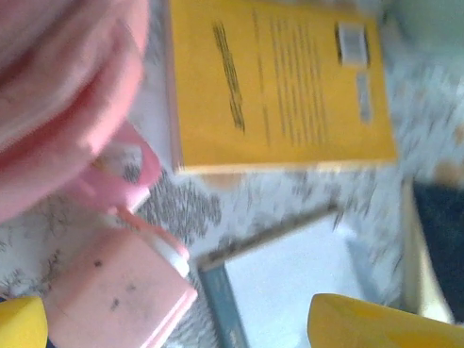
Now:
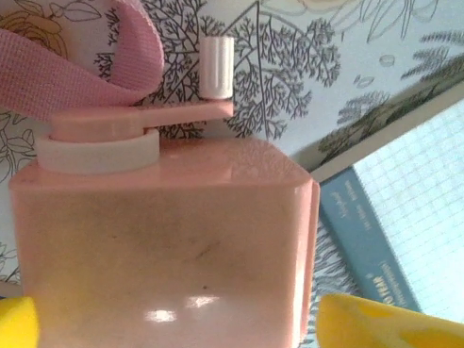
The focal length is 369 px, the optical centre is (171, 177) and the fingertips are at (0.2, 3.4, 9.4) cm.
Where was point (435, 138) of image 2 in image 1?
[261, 258]
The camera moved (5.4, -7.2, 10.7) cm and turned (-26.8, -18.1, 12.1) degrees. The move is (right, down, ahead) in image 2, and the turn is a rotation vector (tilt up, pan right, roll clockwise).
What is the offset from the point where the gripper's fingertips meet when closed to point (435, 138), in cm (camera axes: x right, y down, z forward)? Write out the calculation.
Same point in image 1: (261, 258)
Lens distortion: small
Without the rotation = (261, 258) rotated by (26.8, 18.1, -12.1) degrees = (403, 42)
Shift in y = 42 − 138 = -96 px
Pixels from centre = 42 − 177 = -135 px
Depth = (focal length × move down − pixels from centre × move ahead) ÷ shift = (369 × (-7.2) − (-135) × 10.7) ÷ (-96) = (-2656.8 − (-1444.5)) ÷ (-96) = -1212.3 ÷ (-96) = 12.6 cm
Right of the camera = (x − centre x) × depth ÷ focal length = (435 − 171) × 12.6 ÷ 369 = 9.0 cm
Down from the camera = (y − centre y) × depth ÷ focal length = (138 − 177) × 12.6 ÷ 369 = -1.3 cm
From the fingertips = (right, down, depth) − fingertips = (9.0, -1.3, 12.6) − (0.2, 3.4, 9.4) = (8.8, -4.7, 3.2) cm
Between the fingers? no
